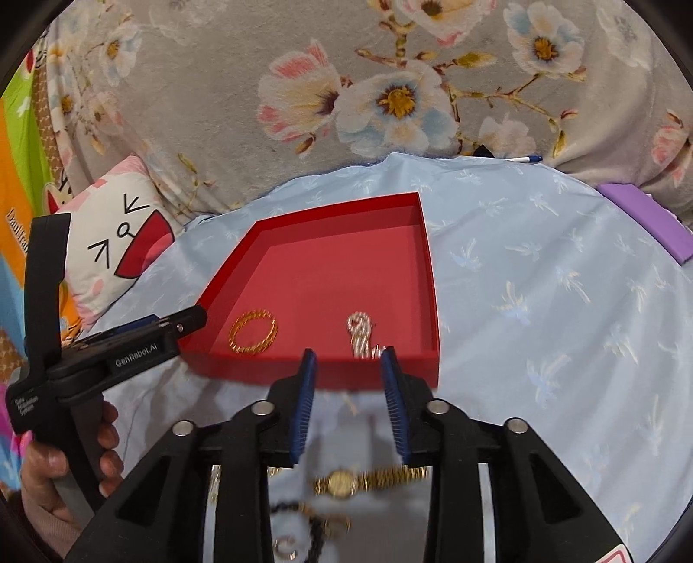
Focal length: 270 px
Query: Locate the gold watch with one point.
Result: (344,483)
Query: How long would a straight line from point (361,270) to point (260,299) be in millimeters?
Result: 126 millimetres
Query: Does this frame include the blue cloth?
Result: yes
